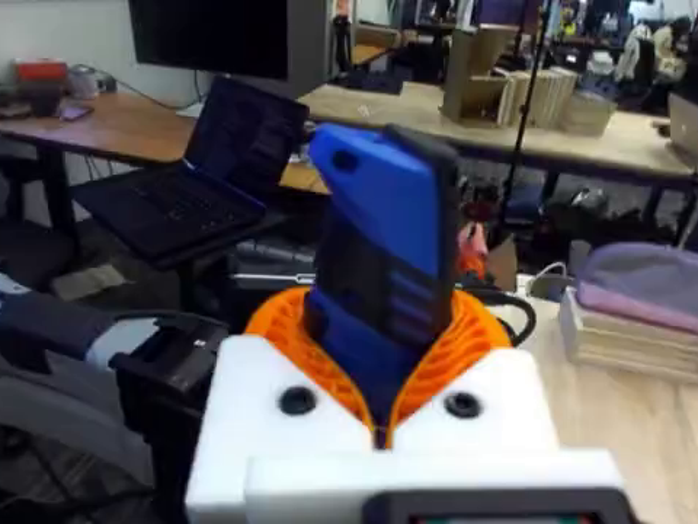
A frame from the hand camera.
More than 130 centimeters between the camera and point (127, 188)?
Answer: No.
Depth reading at point (559, 350) in cm? No need to be exact. Tell me briefly.
Answer: That's 73 centimeters.
Has point (601, 303) got more than 40 centimeters of space between it and the camera?
Answer: Yes.
In this picture, how far from the camera is point (656, 140) in cm? No need to be exact. Tell me briefly.
Answer: I'd estimate 210 centimeters.
What's the range from the camera to point (640, 387) in cm? No need to be exact. Tell me briefly.
Answer: 67 centimeters or so.
Please report the distance between the lens and point (621, 366). In cm, please. No need to be exact. Tell me briefly.
Answer: The depth is 71 centimeters.
Tell me the distance from the viewpoint to point (214, 93). In cm, please. No need to be exact. Tell me briefly.
Answer: Around 103 centimeters.
What's the straight distance from point (127, 188) over to point (621, 366) in cm? No need to be exact. Tell me briefly.
Answer: Close to 85 centimeters.
